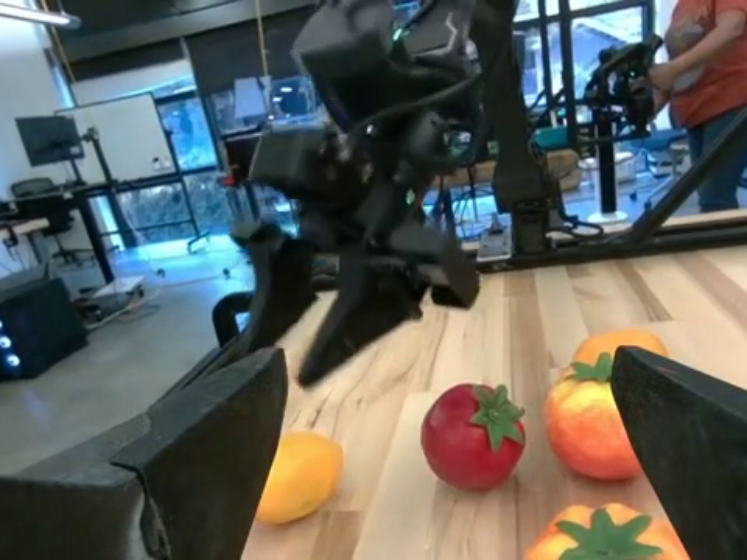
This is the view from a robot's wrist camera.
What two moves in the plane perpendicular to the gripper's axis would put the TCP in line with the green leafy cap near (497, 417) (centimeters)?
You'd move 4.9cm right and 13.4cm down.
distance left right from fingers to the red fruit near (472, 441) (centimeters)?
3.2cm right, approximately.
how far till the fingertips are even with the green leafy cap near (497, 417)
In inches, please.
Roughly 6.9in.
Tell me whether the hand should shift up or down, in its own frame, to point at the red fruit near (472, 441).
You'd move down.
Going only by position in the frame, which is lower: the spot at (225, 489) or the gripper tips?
In the frame, the spot at (225, 489) appears lower than the gripper tips.
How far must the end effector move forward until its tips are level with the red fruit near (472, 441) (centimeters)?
Around 16.4cm to go.
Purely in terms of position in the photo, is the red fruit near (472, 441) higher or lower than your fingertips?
In the photo, the red fruit near (472, 441) appears lower than the fingertips.
